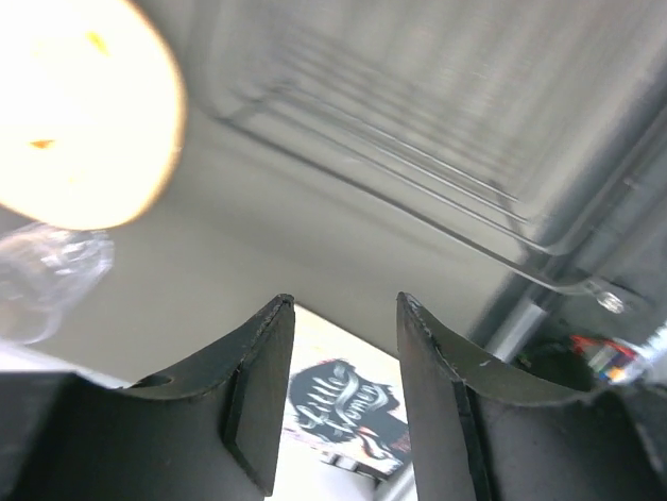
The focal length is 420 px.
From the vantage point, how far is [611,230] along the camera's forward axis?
336mm

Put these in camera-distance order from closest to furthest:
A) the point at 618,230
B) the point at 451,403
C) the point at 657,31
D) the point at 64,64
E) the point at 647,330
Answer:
the point at 451,403 → the point at 657,31 → the point at 64,64 → the point at 618,230 → the point at 647,330

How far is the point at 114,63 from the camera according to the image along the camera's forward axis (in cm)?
30.2

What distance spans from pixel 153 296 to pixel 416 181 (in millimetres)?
274

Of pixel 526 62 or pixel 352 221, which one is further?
pixel 352 221

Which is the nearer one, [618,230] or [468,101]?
[468,101]

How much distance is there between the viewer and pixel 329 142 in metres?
0.32

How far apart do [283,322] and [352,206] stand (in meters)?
0.23

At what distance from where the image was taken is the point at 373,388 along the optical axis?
0.39m

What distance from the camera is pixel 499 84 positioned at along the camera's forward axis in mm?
294

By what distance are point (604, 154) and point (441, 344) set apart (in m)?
0.30

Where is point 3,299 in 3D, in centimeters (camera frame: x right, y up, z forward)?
(-26.0, -3.9, 32.8)

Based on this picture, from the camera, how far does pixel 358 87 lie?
0.30 metres

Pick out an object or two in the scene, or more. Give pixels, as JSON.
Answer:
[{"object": "glass", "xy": [44, 271]}]

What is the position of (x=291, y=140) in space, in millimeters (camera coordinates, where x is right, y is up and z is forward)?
(-33, 86, 327)

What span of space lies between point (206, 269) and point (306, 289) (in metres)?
0.10

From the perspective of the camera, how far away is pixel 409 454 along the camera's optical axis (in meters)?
0.43

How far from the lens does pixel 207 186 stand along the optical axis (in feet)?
1.15
